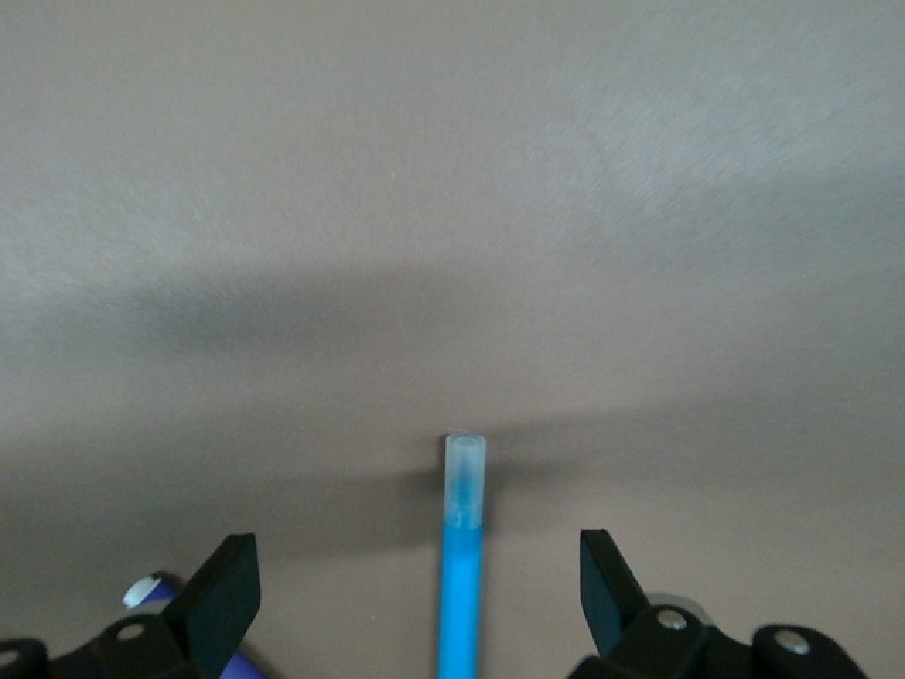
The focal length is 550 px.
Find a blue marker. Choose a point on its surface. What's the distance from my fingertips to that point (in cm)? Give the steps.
Where the fingertips would meet: at (419, 541), depth ≈ 16.4 cm
Blue marker: at (467, 451), depth ≈ 21.1 cm
Forward = object depth - fingertip depth = 21.1 - 16.4 = 4.7 cm
Right of the fingertips ≈ 1.5 cm
Down from the fingertips ≈ -1.7 cm
Distance = √(forward² + right² + down²) = √(4.7² + 1.5² + (-1.7)²) = 5.2 cm
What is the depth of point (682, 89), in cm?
19.0
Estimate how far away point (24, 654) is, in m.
0.096
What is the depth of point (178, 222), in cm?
20.1
